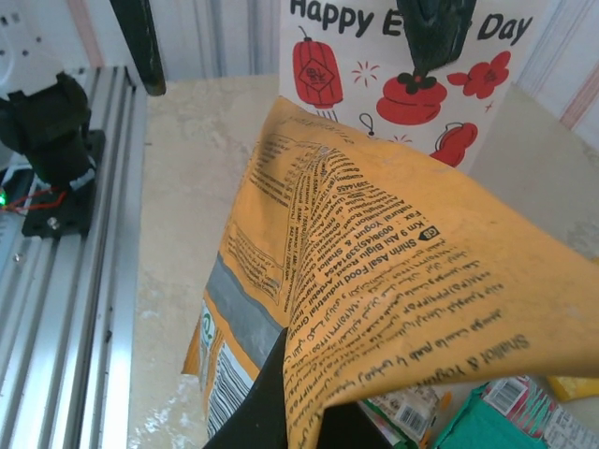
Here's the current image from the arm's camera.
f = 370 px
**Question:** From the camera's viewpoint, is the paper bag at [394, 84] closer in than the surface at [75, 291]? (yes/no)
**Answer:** Yes

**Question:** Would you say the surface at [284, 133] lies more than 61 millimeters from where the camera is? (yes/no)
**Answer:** Yes

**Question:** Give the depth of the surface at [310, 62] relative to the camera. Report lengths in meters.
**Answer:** 0.307

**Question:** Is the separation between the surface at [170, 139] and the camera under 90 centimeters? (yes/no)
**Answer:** Yes

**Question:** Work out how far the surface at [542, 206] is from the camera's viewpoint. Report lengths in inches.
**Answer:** 19.7

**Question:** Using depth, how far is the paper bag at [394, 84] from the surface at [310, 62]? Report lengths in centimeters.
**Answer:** 7.2

